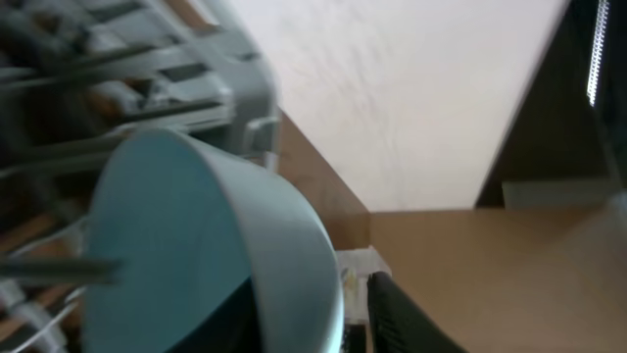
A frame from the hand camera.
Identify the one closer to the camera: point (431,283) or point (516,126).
point (516,126)
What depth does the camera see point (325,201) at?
0.698 m
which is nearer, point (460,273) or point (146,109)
point (146,109)
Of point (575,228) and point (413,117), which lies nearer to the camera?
point (413,117)
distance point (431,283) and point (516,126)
0.659 m
